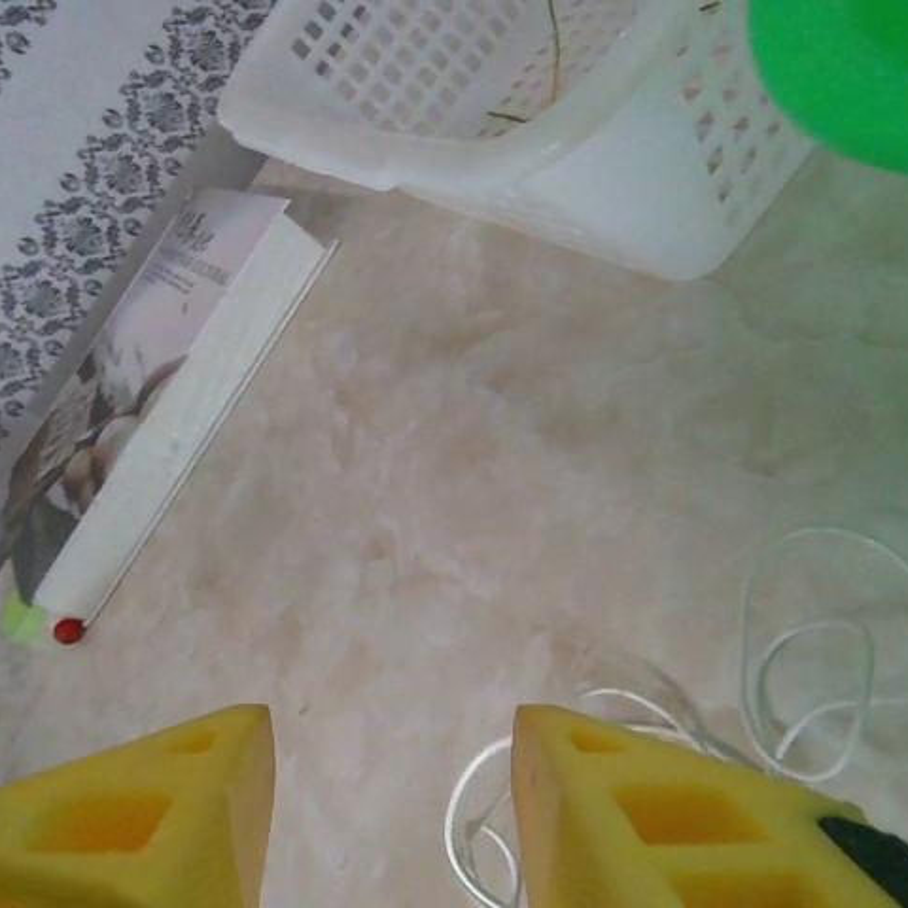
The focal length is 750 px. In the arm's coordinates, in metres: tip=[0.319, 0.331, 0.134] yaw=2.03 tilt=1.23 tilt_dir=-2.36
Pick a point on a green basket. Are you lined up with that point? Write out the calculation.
Green basket: at (888, 80)
Where the gripper would land if it went straight down: (753, 864)
Offset right in the picture ≈ 0.086 m
Offset up in the picture ≈ 0.088 m
Picture right, in the arm's axes = (cos(yaw), sin(yaw)) = (cos(2.03), sin(2.03)) = (-0.443, 0.896)
Picture up, in the arm's axes = (-sin(yaw), cos(yaw)) = (-0.896, -0.443)
Move = offset right * picture right + offset up * picture up = 0.086 * (-0.443, 0.896) + 0.088 * (-0.896, -0.443) = (-0.117, 0.038) m
Target = tip + move = (0.319, 0.331) + (-0.117, 0.038) = (0.202, 0.369) m
Length of the move = sqrt((-0.117)^2 + 0.038^2) = 0.123 m
Lined up (within 0.02 m)? 0.123 >= 0.02, so no
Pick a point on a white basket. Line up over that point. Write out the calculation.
White basket: at (661, 152)
Where the gripper would land if it went straight down: (753, 864)
Offset right in the picture ≈ 0.049 m (measured parallel to the ground, though from here the point appears left of the landing spot)
Offset up in the picture ≈ 0.141 m
Picture right, in the arm's axes = (cos(yaw), sin(yaw)) = (cos(2.03), sin(2.03)) = (-0.443, 0.896)
Picture up, in the arm's axes = (-sin(yaw), cos(yaw)) = (-0.896, -0.443)
Move = offset right * picture right + offset up * picture up = 0.049 * (-0.443, 0.896) + 0.141 * (-0.896, -0.443) = (-0.148, -0.019) m
Target = tip + move = (0.319, 0.331) + (-0.148, -0.019) = (0.171, 0.312) m
Length of the move = sqrt((-0.148)^2 + (-0.019)^2) = 0.149 m
Lined up before the move (within 0.02 m)? 0.149 >= 0.02, so no
